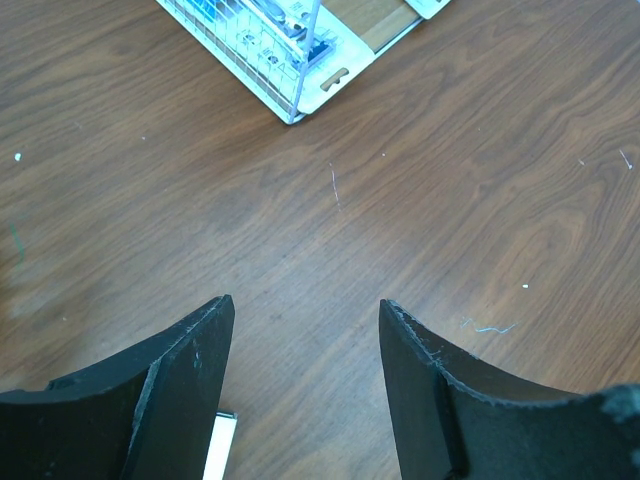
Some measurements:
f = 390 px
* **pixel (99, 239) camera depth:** 28.2 centimeters.
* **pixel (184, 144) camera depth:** 31.7 centimeters.
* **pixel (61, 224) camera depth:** 28.0 centimeters.
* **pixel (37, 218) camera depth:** 27.7 centimeters.
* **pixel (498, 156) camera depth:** 38.6 centimeters.
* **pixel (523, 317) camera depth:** 34.1 centimeters.
